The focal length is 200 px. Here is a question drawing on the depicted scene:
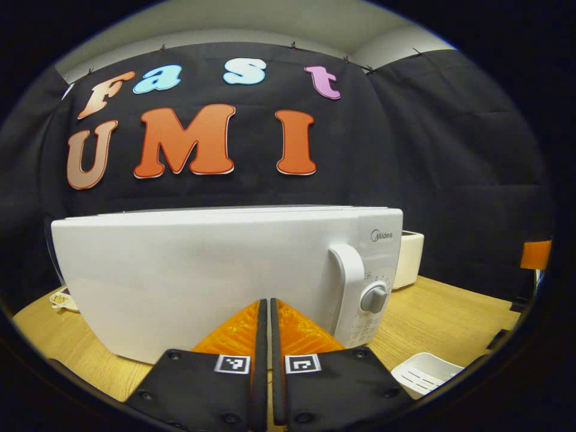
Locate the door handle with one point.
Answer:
(351, 279)

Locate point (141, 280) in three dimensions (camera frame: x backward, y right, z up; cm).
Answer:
(-12.6, -12.9, -6.7)

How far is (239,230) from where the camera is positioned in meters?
0.15

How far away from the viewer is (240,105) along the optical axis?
2.104 ft

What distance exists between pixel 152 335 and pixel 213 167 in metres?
0.62

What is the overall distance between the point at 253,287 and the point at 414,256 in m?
0.44

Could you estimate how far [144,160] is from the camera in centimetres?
52.7

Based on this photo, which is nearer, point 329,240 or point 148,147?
point 329,240

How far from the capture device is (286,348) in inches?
3.23

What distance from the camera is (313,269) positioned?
167 mm

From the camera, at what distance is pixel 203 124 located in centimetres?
59.6

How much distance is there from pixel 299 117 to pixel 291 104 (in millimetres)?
79

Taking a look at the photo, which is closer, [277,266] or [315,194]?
[277,266]

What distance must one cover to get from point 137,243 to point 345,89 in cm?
118.2

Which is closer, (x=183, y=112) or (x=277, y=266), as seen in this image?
(x=277, y=266)

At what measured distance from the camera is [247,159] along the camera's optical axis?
0.67m

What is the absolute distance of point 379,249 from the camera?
0.626 ft

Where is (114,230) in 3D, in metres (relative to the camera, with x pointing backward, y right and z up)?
(-0.111, -0.144, -0.014)

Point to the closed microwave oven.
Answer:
[215,276]
